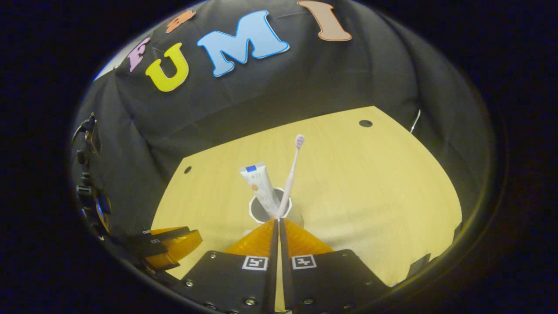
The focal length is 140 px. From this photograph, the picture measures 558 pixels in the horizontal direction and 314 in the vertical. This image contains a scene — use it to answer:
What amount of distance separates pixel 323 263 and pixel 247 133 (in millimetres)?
709

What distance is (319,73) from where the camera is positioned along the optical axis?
423 millimetres

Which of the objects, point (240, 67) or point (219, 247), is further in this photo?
point (240, 67)

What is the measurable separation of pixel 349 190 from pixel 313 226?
0.12 m

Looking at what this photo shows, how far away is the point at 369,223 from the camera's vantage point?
0.21 m

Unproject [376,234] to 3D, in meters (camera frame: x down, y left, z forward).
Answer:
(0.129, -0.182, 0.183)

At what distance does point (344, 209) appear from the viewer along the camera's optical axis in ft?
0.84

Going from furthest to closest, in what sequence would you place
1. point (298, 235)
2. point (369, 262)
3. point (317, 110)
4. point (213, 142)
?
point (213, 142) > point (317, 110) > point (369, 262) > point (298, 235)

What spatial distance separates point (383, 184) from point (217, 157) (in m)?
0.62

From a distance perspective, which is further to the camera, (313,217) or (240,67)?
(240,67)

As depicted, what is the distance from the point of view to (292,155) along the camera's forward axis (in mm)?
441

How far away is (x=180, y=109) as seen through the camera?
1.903 ft

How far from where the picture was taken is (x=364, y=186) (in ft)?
0.88

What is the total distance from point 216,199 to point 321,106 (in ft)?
1.94

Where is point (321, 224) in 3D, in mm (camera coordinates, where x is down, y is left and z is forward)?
(120, -94, 255)

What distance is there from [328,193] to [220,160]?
461 millimetres

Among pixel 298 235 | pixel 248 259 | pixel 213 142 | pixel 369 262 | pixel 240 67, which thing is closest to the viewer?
pixel 248 259

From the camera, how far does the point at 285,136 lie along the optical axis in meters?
0.53

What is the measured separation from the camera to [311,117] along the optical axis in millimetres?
601

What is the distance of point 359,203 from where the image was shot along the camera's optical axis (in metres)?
0.25

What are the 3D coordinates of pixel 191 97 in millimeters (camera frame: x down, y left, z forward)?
(-403, 404, 528)

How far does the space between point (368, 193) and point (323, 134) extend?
0.28 m

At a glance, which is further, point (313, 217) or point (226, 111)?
point (226, 111)
